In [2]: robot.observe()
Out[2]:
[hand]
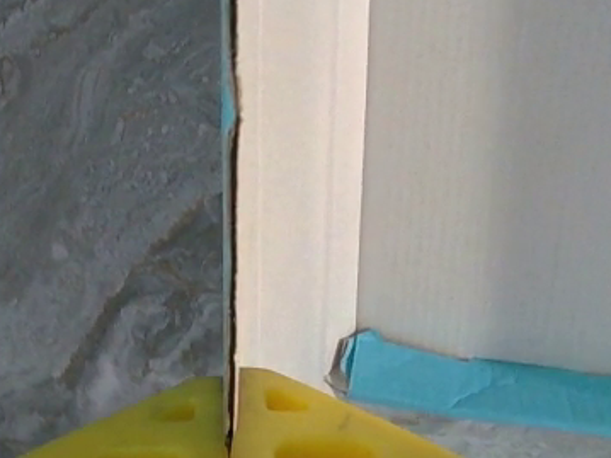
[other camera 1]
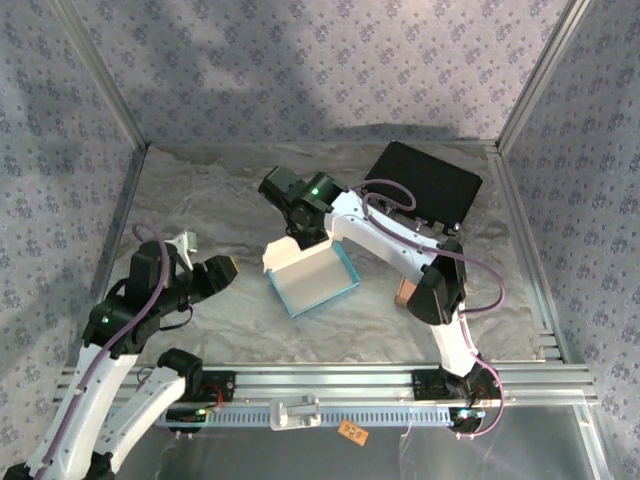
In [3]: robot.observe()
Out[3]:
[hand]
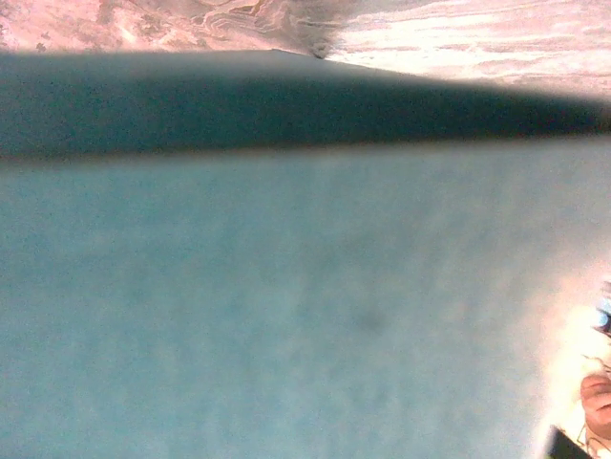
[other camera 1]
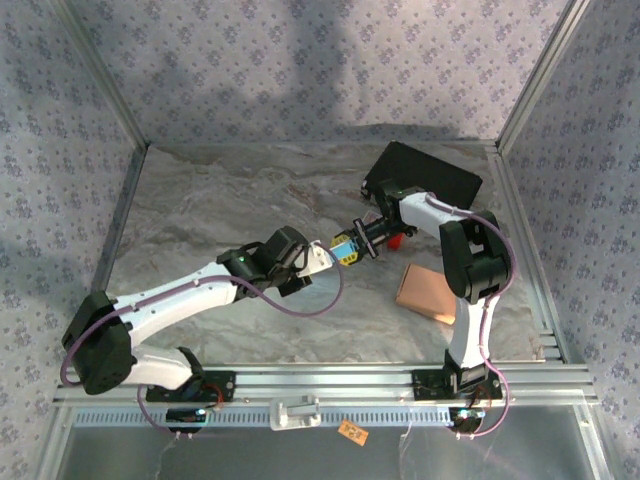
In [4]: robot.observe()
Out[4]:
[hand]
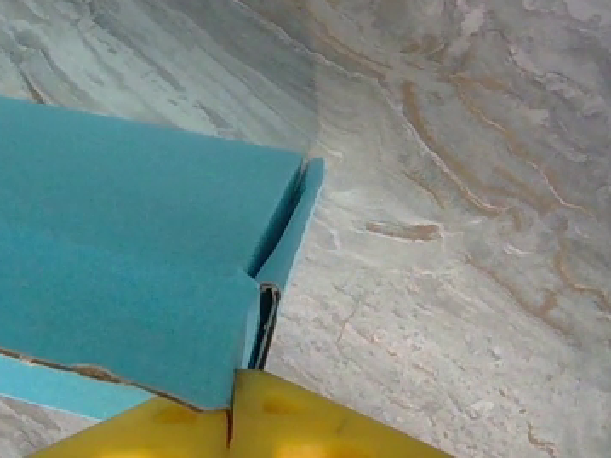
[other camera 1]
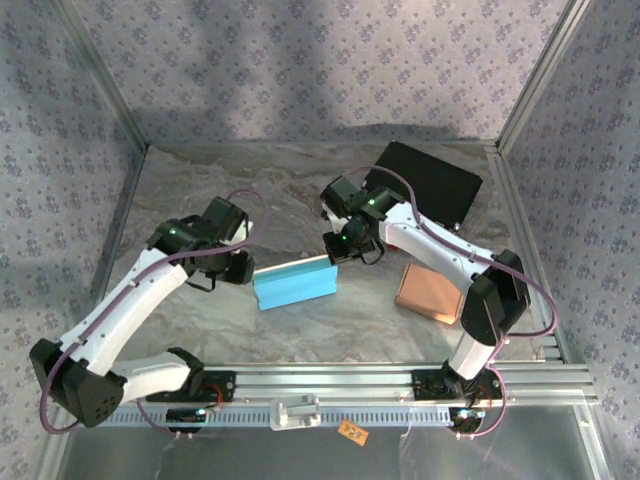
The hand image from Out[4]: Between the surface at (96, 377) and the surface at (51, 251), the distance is 2.9 cm.
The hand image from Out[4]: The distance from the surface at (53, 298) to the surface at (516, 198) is 16.7 cm.
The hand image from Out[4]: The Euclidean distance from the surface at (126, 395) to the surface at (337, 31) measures 15.5 cm.
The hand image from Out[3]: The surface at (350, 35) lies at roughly 15.5 cm from the camera.
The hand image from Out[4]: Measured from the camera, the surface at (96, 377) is 8.4 cm away.
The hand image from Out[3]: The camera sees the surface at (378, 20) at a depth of 13.7 cm.
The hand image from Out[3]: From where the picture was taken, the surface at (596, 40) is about 10.1 cm away.
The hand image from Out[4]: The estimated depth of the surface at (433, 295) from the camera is 23.8 cm.
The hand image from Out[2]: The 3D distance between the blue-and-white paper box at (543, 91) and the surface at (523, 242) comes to 5.4 cm.
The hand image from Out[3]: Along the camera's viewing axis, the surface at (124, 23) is 28.0 cm out.
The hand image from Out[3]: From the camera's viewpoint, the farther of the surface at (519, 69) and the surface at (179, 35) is the surface at (179, 35).
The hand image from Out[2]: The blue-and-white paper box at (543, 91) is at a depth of 22.7 cm.
